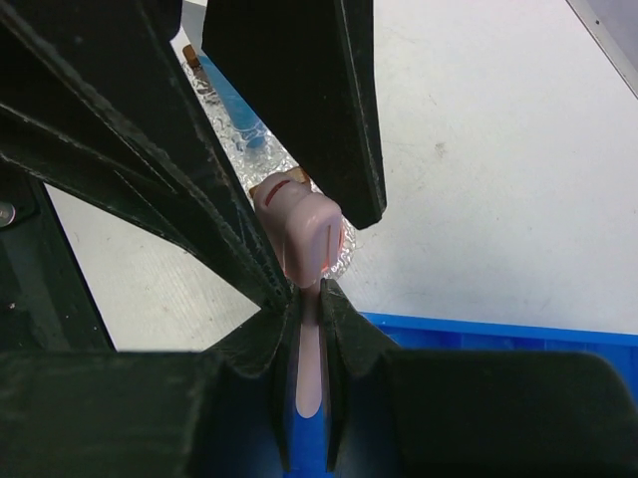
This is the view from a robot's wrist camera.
**What distance is the spot at column 535, row 88 from the camera at (centimeters)? No need to be exact. Format: JSON**
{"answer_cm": 49}

**Would you say the spot at column 266, row 94 lies more than 30 cm from where the camera is? Format: JSON**
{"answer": false}

**Between the spot at column 284, row 367 and the spot at column 390, row 309, what's the distance (centimeters)? No need to be exact. Format: JSON**
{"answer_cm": 38}

**Of the spot at column 200, row 338 and the spot at column 299, row 127, which sits deeper in the scene? Format: JSON**
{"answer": "spot at column 200, row 338"}

**Work out how far the spot at column 299, row 127 is from the spot at column 200, row 338. Use centimeters. No need to be exact. Format: JSON**
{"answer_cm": 37}

**Range to the spot at column 284, row 367 (centimeters)? No need to be exact. Format: JSON**
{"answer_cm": 8}

